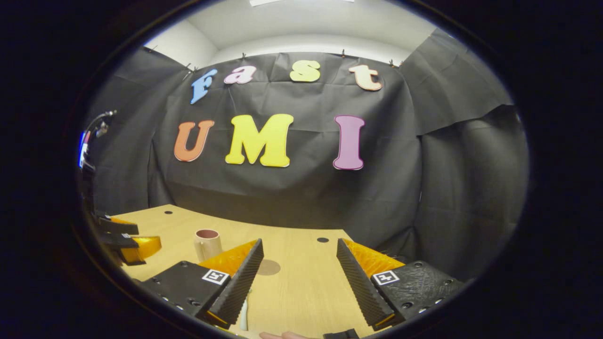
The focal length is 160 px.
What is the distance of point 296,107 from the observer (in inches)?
30.66

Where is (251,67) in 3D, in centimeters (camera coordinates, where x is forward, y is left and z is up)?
(81.0, 38.6, 89.9)

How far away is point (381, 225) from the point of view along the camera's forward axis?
0.72 meters

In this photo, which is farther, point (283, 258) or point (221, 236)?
point (221, 236)

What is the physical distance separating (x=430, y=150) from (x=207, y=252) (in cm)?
107.0

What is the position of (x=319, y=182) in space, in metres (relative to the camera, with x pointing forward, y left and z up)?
(0.743, -0.080, -0.049)

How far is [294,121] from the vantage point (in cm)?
76.5

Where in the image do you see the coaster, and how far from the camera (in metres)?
[269, 268], 0.371 metres

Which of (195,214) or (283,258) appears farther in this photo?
(195,214)

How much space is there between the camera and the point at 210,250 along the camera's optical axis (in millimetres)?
318

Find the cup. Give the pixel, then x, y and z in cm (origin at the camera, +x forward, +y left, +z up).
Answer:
[207,244], at (31.6, 26.8, -22.3)

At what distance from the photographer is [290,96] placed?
2.596 ft

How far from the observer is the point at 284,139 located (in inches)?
29.87

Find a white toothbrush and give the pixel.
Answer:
(243, 315)

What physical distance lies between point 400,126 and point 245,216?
1.06 meters

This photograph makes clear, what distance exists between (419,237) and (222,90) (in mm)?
1639

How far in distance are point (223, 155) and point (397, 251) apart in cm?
123.8

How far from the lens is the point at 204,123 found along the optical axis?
0.79 metres

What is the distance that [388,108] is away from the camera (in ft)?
2.36

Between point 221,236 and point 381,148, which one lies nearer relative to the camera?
point 221,236
